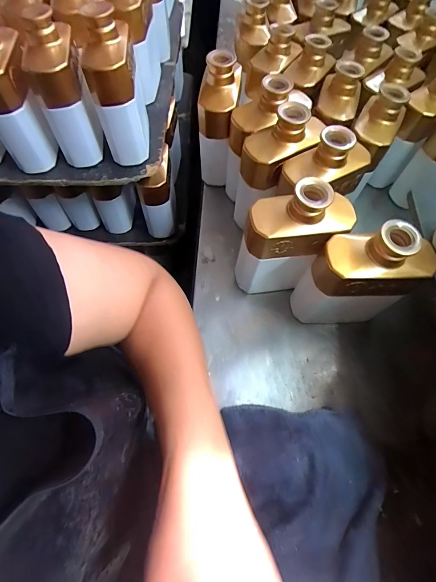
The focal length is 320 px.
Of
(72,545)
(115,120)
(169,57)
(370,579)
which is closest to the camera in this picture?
(72,545)

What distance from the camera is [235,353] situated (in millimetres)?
416

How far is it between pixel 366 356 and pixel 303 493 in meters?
0.22

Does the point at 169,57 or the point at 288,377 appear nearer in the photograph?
the point at 288,377

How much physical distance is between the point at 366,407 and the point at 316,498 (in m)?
0.17

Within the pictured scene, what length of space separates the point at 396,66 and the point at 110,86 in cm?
37.9

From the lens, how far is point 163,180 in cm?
51.6

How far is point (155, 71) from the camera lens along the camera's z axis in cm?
53.8

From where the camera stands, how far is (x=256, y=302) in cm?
44.7

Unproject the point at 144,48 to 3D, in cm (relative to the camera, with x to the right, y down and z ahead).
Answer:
(-10.2, -33.6, 45.0)

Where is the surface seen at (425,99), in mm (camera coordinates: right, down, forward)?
(286, -263, 449)

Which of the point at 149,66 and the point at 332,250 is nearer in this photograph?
the point at 332,250

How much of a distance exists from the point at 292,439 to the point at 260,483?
1.71 inches

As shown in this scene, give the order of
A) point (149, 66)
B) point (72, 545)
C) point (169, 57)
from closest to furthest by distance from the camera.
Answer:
point (72, 545) → point (149, 66) → point (169, 57)

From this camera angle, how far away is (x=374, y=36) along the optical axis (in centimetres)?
44.9

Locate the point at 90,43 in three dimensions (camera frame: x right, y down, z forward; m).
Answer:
(-0.143, -0.276, 0.362)

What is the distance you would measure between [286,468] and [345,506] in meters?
0.05

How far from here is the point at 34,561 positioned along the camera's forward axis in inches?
6.98

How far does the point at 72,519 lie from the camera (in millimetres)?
196

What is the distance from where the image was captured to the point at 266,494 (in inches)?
10.11

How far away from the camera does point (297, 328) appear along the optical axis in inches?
16.98

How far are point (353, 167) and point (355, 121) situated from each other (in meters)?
0.09

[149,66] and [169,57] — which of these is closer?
[149,66]
